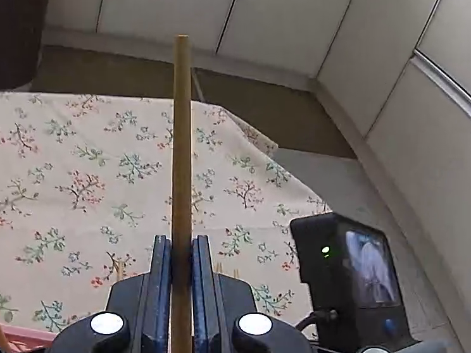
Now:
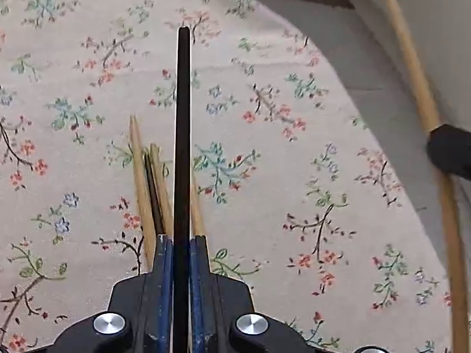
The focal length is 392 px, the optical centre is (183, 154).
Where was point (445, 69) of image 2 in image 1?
[434, 214]
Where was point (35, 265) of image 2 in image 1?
out of view
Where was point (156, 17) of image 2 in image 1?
[217, 184]
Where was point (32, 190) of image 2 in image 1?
hidden
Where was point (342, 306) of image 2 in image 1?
out of view
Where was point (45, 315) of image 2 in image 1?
out of view
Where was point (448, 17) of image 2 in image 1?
[439, 168]
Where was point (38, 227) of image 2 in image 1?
hidden
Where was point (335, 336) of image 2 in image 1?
out of view
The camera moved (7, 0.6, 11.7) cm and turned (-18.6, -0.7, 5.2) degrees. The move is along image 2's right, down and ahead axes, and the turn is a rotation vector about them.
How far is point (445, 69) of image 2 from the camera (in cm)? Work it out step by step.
In image 1: (434, 214)
Lens distortion: too large to triangulate
Depth: about 68.1 cm
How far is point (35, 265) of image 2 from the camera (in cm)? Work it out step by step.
In image 1: out of view, so can't triangulate
Depth: about 20.8 cm
